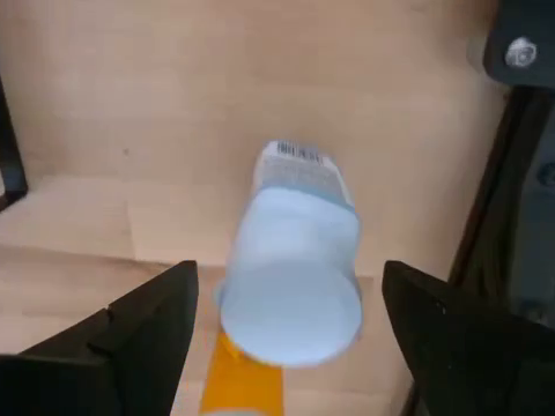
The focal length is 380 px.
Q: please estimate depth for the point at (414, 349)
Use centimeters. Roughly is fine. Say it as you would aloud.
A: Nine centimetres.
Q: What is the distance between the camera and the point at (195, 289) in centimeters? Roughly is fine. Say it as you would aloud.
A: Ten centimetres.
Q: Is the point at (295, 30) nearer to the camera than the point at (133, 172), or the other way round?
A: The point at (295, 30).
